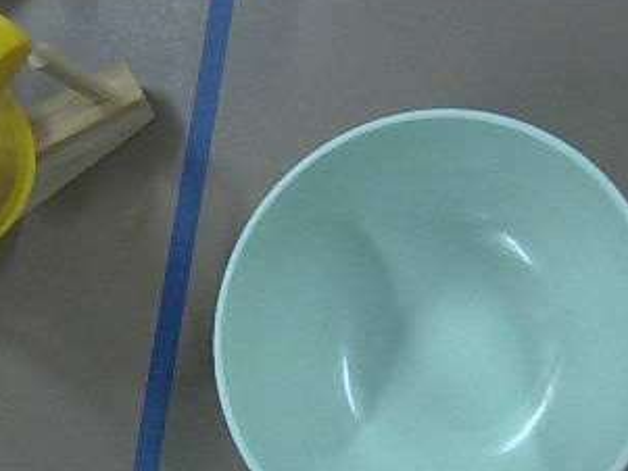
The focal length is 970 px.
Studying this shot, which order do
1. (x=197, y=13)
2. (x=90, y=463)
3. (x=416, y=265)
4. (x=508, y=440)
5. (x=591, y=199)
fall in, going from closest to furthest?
(x=591, y=199) → (x=508, y=440) → (x=416, y=265) → (x=90, y=463) → (x=197, y=13)

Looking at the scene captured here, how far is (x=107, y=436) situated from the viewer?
0.369 meters

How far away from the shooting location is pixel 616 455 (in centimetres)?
25.6

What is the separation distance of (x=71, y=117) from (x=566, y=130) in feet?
0.599

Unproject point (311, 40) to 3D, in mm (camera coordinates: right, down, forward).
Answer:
(0, -74, 379)

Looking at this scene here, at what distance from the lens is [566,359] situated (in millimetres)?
309

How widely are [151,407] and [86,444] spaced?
0.097ft

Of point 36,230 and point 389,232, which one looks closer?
point 389,232

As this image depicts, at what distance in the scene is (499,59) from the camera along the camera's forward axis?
0.352m

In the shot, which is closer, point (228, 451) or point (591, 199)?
point (591, 199)

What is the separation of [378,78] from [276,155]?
48mm

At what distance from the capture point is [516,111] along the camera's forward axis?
1.135 feet

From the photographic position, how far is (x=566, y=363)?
30.9 cm

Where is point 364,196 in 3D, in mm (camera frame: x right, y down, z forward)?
(17, -13, 321)

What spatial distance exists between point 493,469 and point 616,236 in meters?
0.088

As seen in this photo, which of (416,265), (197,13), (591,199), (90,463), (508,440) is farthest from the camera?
(197,13)

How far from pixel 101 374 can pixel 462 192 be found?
0.515ft

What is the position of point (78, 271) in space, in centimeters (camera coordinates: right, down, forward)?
(-9.2, 1.5, 38.9)

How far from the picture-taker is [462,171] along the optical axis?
0.310m

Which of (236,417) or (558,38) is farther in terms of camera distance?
(558,38)

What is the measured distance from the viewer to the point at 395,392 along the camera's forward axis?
12.99 inches

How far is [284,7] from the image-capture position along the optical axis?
1.268 ft

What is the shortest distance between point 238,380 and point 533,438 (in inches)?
3.84
